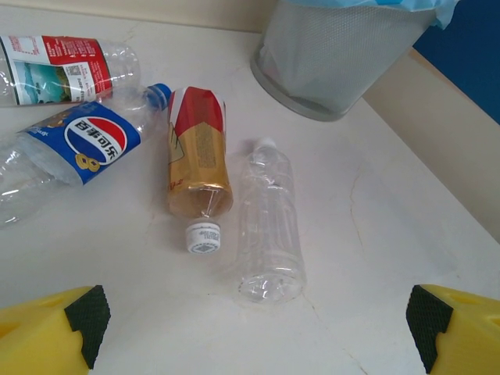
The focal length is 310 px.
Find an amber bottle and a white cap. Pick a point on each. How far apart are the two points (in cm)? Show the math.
Amber bottle: at (199, 156), depth ≈ 28.8 cm
White cap: at (203, 237), depth ≈ 26.4 cm
Offset across the image ≈ 7.2 cm
Depth offset = 28.8 - 26.4 = 2.4 cm
Distance = √(offset across the image² + depth offset²) = √(7.2² + 2.4²) = 7.6 cm
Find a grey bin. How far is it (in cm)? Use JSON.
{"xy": [336, 54], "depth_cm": 44.0}
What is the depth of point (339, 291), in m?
0.34
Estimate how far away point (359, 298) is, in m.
0.35
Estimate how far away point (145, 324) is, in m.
0.24
